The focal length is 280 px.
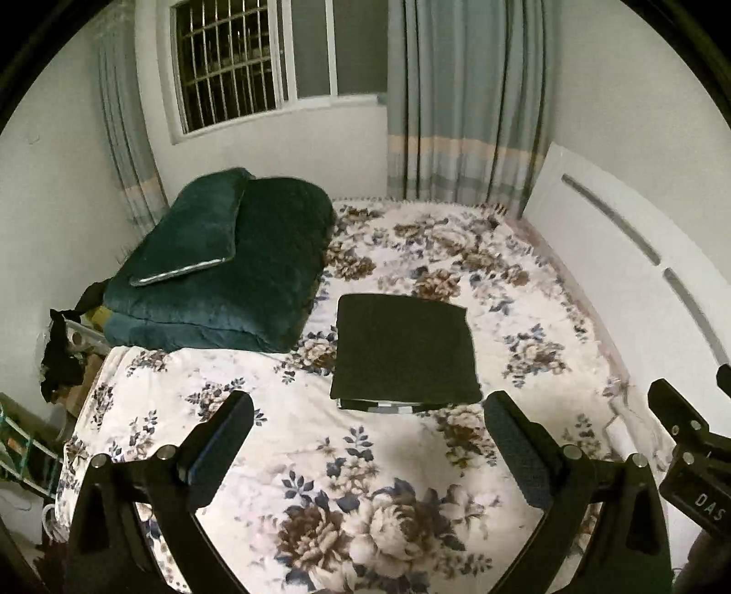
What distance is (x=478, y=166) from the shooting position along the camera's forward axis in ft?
4.715

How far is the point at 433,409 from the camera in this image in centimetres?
66.2

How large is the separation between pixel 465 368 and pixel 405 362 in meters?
0.144

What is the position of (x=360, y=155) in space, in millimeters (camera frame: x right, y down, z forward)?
(-65, -928, 1511)

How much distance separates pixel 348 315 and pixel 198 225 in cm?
65.7

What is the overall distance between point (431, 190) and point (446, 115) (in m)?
0.490

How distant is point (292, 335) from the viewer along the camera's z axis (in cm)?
77.3

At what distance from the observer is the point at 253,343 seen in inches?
29.50

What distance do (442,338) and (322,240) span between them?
647mm

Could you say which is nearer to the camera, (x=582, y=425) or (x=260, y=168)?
(x=582, y=425)

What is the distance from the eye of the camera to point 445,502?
50.0cm

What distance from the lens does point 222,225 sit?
33.87 inches

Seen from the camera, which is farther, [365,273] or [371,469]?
[365,273]

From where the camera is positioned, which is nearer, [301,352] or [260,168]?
[301,352]

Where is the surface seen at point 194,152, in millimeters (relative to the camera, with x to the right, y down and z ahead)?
(-1211, -1078, 1418)

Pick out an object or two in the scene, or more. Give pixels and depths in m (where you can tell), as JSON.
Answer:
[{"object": "dark green quilt", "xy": [238, 283], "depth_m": 0.754}, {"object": "flowered bedspread", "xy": [366, 480], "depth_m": 0.538}, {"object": "white headboard", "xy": [640, 256]}, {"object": "matching green pillow", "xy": [192, 229], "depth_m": 0.816}, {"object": "barred window", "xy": [229, 64]}]

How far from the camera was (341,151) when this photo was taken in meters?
1.496

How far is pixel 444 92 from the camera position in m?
1.156
